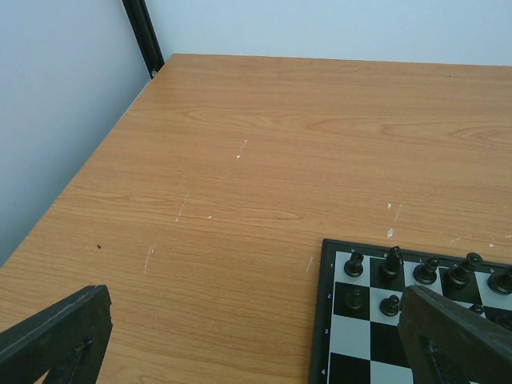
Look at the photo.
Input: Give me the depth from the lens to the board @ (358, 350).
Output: around 0.256 m
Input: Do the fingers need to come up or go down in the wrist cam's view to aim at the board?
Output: down
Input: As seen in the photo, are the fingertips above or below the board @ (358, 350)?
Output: above
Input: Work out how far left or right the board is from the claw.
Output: right by 0.085 m
